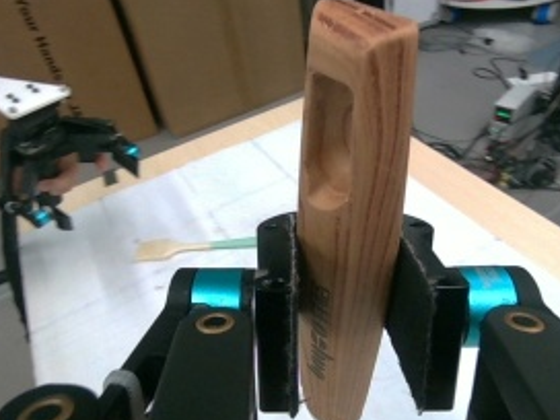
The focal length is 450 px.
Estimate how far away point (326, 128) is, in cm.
8.4
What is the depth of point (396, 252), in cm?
9.1
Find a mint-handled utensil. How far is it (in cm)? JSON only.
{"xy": [159, 250], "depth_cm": 56.7}
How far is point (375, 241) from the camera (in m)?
0.086
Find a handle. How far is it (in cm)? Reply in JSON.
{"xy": [363, 40], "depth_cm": 6.8}
